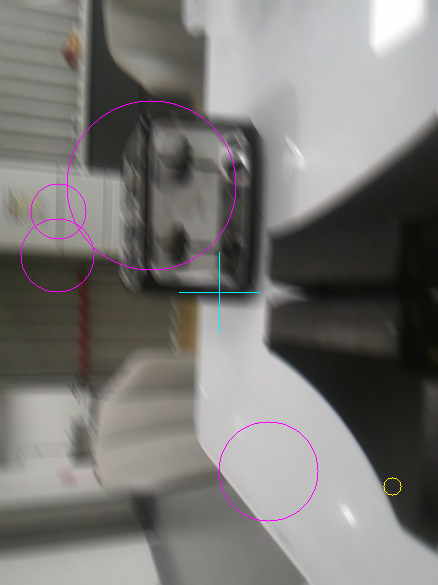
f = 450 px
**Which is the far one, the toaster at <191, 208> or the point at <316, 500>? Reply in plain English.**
Measured from the camera, the farther of the toaster at <191, 208> and the point at <316, 500> is the toaster at <191, 208>.

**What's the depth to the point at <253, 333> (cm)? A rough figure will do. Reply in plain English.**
In camera coordinates, the point at <253, 333> has a depth of 67 cm.

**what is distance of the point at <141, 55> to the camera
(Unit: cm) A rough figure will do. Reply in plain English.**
The point at <141, 55> is at a depth of 166 cm.

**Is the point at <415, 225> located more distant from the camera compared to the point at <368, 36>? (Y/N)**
N.

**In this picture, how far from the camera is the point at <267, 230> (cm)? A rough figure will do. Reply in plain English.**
From the lens, the point at <267, 230> is about 63 cm away.

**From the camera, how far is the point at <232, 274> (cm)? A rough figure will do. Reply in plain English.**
Seen from the camera, the point at <232, 274> lies at a depth of 64 cm.

